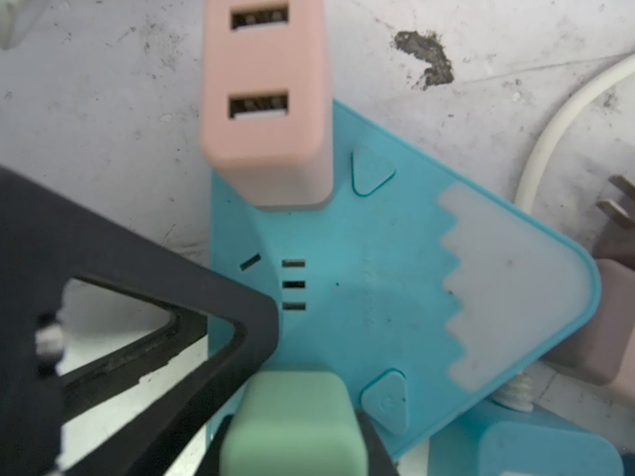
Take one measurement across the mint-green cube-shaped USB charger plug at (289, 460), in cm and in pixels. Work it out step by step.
Actual size ≈ 2.6 cm
Endpoints: (220, 460), (367, 460)
Size in pixels = 367 − 220 = 147 px
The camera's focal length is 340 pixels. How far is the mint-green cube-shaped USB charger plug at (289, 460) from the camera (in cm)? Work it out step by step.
Distance = focal length × actual size ÷ size in pixels = 340 × 2.6 ÷ 147 = 6.0 cm
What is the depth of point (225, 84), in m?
0.068
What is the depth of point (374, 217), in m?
0.106
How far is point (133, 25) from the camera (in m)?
0.155
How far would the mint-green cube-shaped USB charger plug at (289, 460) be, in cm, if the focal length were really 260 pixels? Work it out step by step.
Distance = focal length × actual size ÷ size in pixels = 260 × 2.6 ÷ 147 = 4.6 cm
